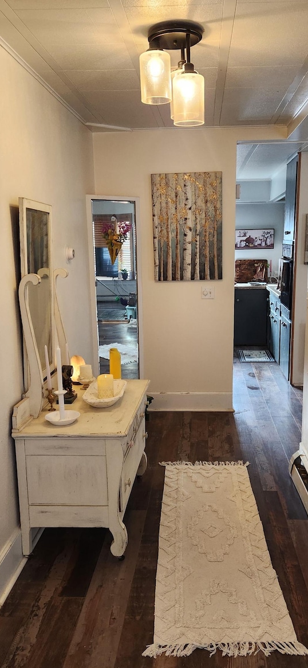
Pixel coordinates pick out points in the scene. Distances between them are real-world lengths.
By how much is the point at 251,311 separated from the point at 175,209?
302 cm

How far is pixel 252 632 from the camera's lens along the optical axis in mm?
1963

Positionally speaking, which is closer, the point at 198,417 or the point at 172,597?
the point at 172,597

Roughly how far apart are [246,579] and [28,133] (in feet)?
7.77

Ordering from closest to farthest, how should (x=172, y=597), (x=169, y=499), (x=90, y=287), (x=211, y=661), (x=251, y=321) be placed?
(x=211, y=661) → (x=172, y=597) → (x=169, y=499) → (x=90, y=287) → (x=251, y=321)

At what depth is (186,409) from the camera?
15.0 feet

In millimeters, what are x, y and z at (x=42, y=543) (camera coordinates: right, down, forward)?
(-565, 1063, 2583)

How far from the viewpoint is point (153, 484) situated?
10.4 feet

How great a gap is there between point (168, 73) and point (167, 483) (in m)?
2.27

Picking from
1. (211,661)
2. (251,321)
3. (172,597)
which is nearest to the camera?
(211,661)

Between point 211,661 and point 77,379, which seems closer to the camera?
point 211,661

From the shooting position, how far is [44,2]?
1.90 meters

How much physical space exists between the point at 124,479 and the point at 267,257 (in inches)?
239

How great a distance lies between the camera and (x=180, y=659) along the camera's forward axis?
1.86m

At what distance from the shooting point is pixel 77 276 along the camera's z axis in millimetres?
3674

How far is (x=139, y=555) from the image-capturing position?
2.47 m

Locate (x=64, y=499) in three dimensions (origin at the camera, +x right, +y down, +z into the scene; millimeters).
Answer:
(-409, 760, 2339)

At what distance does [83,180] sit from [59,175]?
697mm

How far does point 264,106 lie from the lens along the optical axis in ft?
11.4

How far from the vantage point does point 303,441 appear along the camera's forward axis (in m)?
3.27

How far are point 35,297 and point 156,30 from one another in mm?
1296

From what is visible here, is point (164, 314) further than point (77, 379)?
Yes

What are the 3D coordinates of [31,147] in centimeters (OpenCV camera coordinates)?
(-63, -95, 262)
